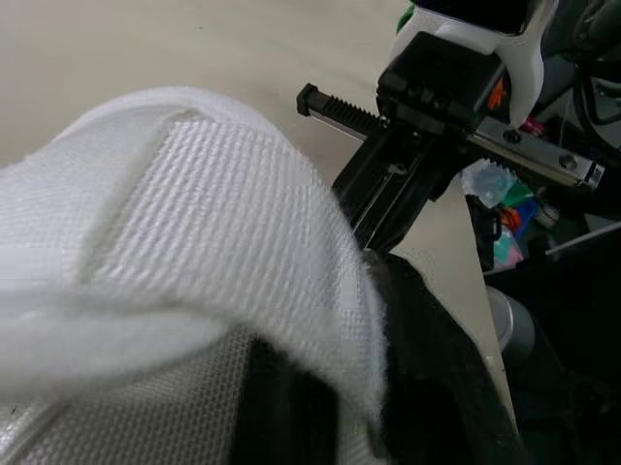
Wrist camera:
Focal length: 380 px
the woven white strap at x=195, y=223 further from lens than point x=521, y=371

no

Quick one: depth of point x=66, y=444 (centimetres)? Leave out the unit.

6.7

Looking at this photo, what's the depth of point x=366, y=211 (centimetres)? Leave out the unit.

12.3

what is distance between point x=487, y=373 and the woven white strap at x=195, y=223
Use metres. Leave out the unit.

0.052

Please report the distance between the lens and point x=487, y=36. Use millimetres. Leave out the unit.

119

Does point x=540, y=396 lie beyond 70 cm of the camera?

no

